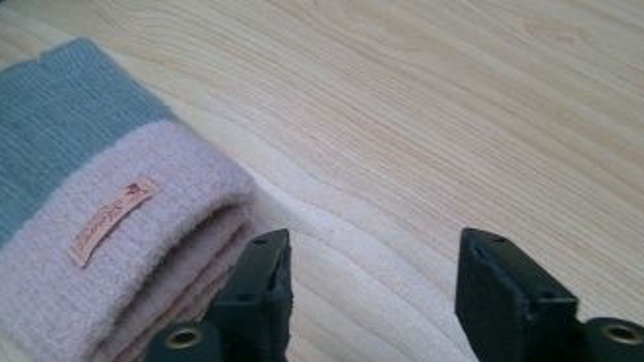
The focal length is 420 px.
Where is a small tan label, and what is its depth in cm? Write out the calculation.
Location: (144, 188)
Opposite edges: (72, 257), (149, 181)
Apparent size = sqrt((149 - 72)^2 + (257 - 181)^2) = 108 px
True size: about 3.1 cm
Distance from the camera = focal length * true size / apparent size = 420 * 3.1 / 108 = 12.1 cm
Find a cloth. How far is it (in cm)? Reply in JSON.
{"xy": [61, 148], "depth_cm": 17.4}
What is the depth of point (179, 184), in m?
0.13
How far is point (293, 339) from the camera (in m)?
0.15
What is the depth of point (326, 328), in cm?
14.9
